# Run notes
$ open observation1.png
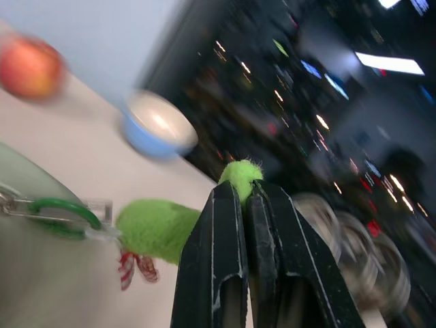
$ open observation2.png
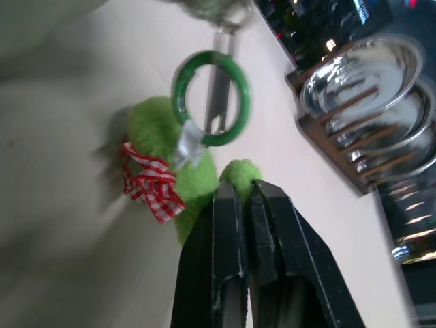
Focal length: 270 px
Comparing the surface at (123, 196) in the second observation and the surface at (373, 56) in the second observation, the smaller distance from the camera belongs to the surface at (123, 196) in the second observation.
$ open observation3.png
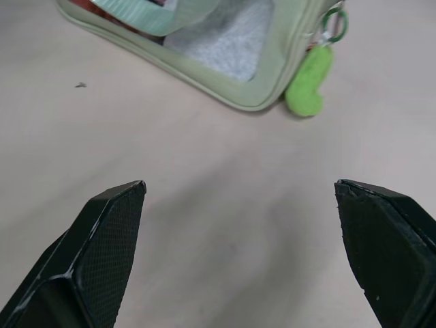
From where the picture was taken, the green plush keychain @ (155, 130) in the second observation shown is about 102 mm away.
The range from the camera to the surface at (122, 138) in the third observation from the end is 456 mm.
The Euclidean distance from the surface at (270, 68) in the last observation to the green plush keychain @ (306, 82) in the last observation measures 38 mm.
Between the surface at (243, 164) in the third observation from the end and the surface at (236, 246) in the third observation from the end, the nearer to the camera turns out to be the surface at (236, 246) in the third observation from the end.
